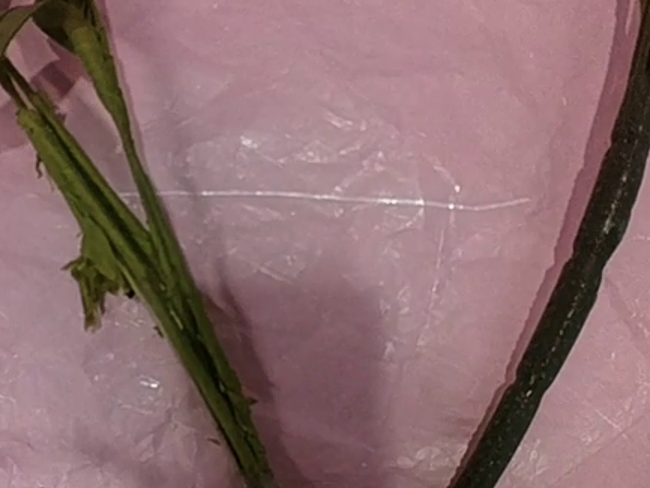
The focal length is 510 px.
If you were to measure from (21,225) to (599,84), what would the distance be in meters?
0.130

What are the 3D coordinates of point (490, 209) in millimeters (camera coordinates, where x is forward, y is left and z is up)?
(98, -33, 7)

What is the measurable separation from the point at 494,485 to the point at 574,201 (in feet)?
0.193

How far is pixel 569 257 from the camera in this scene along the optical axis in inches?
3.82

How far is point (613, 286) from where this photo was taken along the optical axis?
9.8 cm

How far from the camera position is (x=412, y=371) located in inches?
3.67

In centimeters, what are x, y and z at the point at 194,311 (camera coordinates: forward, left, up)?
(8.8, 2.3, -1.2)

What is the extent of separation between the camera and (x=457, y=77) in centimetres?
10.1

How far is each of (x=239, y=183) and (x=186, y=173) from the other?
1.1 centimetres

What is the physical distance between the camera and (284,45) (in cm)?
10.0

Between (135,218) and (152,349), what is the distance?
0.025m

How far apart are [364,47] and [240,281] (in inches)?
2.13

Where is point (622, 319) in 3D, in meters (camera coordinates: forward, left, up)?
(0.097, -0.064, -0.015)

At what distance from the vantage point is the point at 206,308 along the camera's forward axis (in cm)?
9.2

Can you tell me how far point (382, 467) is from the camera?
91 mm

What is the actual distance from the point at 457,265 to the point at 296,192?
0.034m

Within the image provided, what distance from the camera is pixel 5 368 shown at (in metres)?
0.088

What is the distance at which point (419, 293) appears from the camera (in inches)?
3.74
